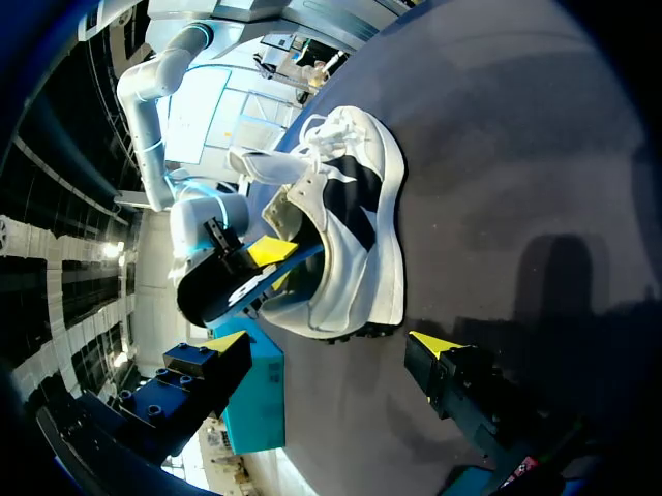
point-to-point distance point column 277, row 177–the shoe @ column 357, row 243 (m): 0.09
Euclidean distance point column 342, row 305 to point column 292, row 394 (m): 0.34
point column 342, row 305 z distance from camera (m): 0.18
